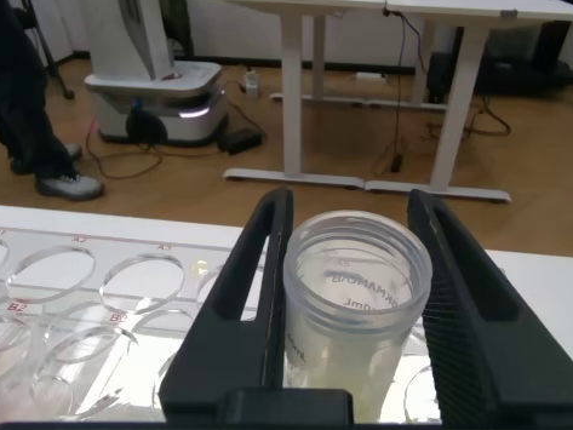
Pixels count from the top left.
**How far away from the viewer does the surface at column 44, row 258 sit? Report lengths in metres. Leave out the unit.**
0.267

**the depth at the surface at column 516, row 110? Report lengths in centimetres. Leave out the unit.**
228.3

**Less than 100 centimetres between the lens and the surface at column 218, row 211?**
No

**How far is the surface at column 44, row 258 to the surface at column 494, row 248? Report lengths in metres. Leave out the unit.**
1.364

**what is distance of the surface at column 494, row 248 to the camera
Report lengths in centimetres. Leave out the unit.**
130.5

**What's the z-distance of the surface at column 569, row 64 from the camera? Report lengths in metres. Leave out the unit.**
2.634

